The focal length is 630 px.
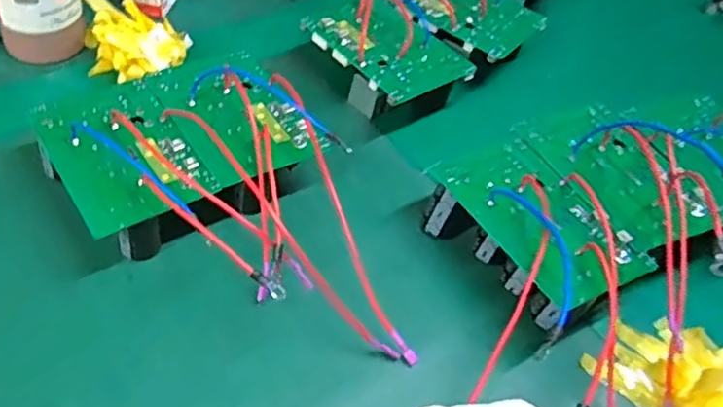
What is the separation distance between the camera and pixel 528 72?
2.535 feet

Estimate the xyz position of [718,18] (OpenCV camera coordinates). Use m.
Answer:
(0.448, -0.239, 0.915)

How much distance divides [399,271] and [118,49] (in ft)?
1.144

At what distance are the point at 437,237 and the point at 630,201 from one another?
0.157 metres

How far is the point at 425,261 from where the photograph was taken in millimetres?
566

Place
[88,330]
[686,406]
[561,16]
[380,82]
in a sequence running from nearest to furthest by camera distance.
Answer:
[88,330] → [686,406] → [380,82] → [561,16]

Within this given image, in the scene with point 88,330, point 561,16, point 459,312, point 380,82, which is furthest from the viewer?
point 561,16

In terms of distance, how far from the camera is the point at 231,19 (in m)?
0.772

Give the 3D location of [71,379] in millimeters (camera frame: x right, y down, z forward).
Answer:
(-206, 126, 417)

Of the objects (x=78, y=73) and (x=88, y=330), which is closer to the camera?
(x=88, y=330)

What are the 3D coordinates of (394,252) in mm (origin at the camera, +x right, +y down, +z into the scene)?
(26, 43, 566)

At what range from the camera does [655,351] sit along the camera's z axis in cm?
54.6

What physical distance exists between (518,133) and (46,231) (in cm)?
42.9

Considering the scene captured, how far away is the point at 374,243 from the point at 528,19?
338 millimetres

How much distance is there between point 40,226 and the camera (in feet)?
1.614

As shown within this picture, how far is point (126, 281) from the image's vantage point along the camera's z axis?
1.564 ft

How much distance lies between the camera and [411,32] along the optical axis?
664 millimetres

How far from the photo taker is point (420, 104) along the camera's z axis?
68.6cm

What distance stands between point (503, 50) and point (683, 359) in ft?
1.134

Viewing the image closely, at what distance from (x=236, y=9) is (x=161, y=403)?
0.522 meters

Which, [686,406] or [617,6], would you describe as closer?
[686,406]

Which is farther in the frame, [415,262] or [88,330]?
[415,262]

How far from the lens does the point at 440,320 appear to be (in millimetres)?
538
